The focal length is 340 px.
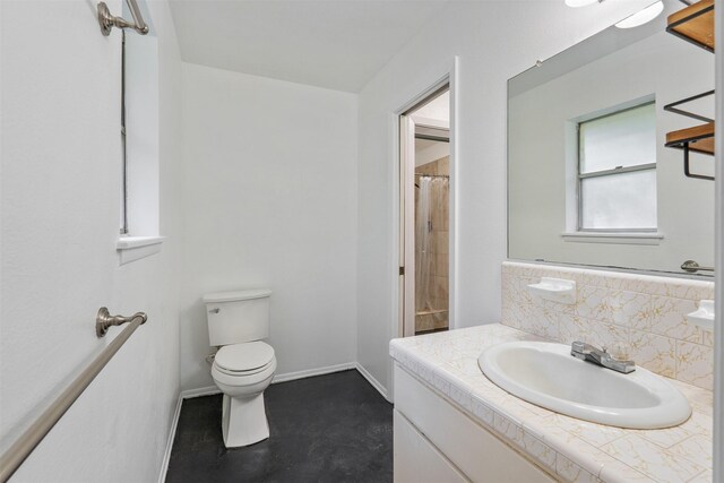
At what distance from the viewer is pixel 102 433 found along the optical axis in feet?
2.64

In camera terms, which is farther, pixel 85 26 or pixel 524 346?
pixel 524 346

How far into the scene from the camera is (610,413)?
70cm

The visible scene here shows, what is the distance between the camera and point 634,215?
1012mm

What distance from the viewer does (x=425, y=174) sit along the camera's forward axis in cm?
360

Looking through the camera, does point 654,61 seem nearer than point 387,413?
Yes

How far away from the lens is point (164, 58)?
168cm

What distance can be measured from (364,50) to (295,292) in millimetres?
1844

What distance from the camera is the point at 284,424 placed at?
6.79ft

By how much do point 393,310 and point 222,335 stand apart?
117cm

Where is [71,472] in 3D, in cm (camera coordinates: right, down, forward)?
(-54, 43, 63)

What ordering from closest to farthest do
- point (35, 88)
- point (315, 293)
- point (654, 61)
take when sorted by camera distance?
point (35, 88) → point (654, 61) → point (315, 293)

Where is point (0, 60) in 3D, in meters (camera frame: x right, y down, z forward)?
(-0.46, -0.23, 0.43)

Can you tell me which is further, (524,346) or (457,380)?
(524,346)

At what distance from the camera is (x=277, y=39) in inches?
84.0

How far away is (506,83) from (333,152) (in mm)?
1671

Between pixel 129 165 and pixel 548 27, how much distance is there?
174cm

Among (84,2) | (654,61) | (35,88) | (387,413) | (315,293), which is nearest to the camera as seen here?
(35,88)

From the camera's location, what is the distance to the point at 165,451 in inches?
67.1

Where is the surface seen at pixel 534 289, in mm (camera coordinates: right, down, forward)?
(607, 167, 1191)

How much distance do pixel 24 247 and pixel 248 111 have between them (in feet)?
7.73

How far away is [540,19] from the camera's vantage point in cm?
128

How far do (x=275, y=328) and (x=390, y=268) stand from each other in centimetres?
107
